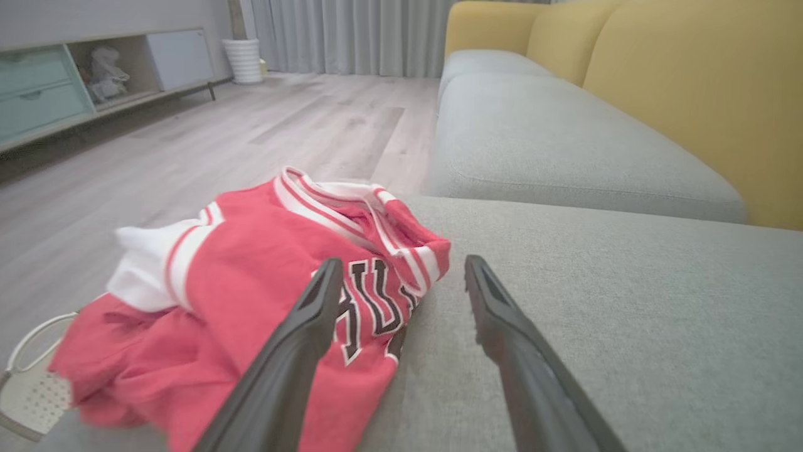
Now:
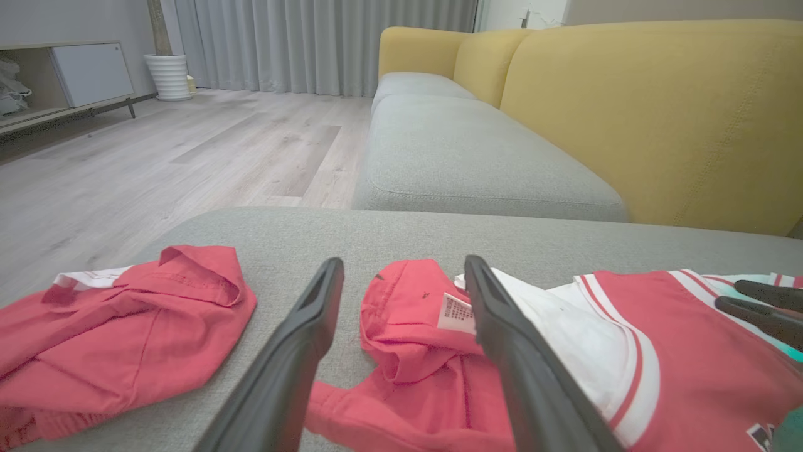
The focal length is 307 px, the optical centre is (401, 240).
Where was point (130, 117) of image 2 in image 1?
[211, 99]
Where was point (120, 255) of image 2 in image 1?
hidden
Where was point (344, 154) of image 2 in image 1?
[408, 136]
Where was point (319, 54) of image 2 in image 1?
[383, 34]
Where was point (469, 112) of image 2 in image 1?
[551, 92]
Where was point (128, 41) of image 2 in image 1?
[209, 27]
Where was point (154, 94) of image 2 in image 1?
[231, 78]
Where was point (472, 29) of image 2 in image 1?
[548, 1]
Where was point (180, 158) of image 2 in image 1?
[256, 139]
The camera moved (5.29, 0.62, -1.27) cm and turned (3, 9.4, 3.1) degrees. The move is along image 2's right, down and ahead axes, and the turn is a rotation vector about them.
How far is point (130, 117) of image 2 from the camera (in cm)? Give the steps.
Same point in image 1: (211, 99)
Lens distortion: too large to triangulate
Depth by eye ≈ 217.3 cm
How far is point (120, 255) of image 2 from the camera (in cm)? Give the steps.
Same point in image 1: hidden, so can't triangulate
Depth by eye ≈ 88.0 cm
